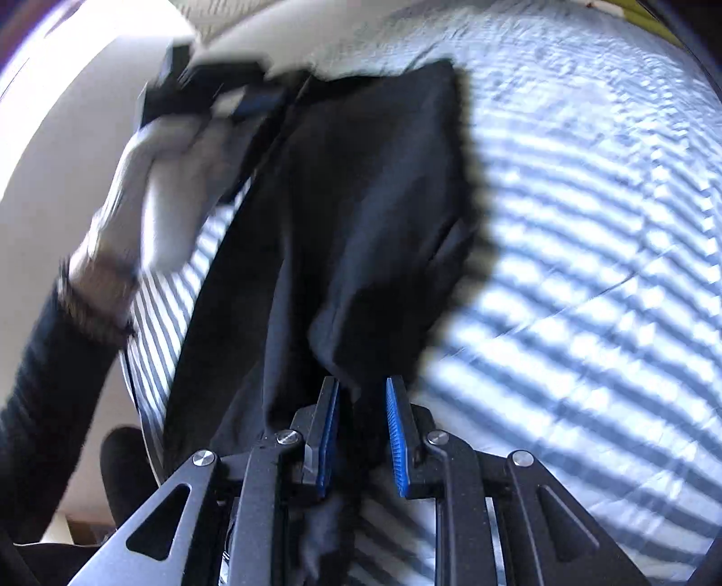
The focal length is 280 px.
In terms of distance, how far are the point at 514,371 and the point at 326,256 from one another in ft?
0.443

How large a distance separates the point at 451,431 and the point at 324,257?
133mm

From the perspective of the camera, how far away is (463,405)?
0.128 m

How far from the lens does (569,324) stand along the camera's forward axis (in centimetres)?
11.5

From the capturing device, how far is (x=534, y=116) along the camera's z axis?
160 mm

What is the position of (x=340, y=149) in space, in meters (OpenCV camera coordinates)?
(-0.020, -0.143, 0.216)

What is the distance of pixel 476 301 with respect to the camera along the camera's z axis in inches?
5.62

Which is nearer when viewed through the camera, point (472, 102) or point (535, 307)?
point (535, 307)

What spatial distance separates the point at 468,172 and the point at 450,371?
0.139 m

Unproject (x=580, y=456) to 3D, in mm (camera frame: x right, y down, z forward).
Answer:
(106, 72, 90)

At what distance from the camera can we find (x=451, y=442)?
0.074m

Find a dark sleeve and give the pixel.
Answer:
(50, 397)

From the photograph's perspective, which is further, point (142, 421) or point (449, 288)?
point (142, 421)

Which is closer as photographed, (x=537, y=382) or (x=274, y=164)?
(x=537, y=382)

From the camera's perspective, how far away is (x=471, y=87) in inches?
8.01

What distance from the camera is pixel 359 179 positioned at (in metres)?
0.195

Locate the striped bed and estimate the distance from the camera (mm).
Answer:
(587, 252), 118 mm

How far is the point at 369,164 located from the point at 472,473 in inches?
8.30

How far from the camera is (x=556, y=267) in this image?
0.126 meters

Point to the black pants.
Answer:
(361, 225)
